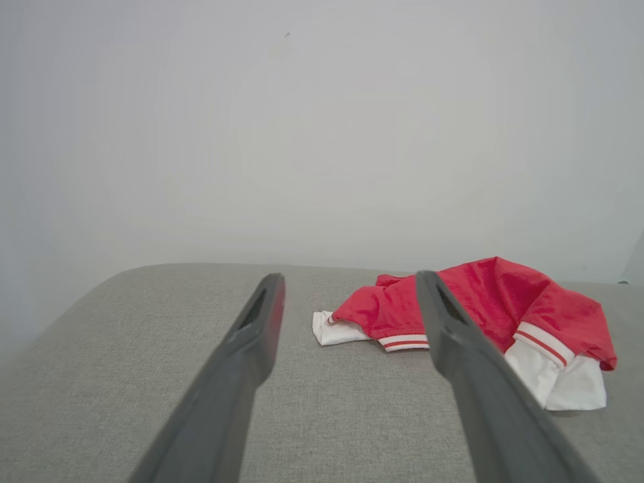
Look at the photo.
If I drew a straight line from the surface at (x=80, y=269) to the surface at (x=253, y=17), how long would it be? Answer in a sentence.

distance from the surface at (x=80, y=269) to the surface at (x=253, y=17) is roughly 23.3in

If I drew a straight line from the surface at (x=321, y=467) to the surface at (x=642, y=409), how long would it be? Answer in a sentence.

distance from the surface at (x=321, y=467) to the surface at (x=642, y=409) is roughly 11.8in

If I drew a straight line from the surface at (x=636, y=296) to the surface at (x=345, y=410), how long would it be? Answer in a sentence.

distance from the surface at (x=636, y=296) to the surface at (x=345, y=410) is roughly 20.4in

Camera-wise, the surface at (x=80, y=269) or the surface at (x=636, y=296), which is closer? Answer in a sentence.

Looking at the surface at (x=80, y=269) and the surface at (x=636, y=296), the camera sits closer to the surface at (x=636, y=296).

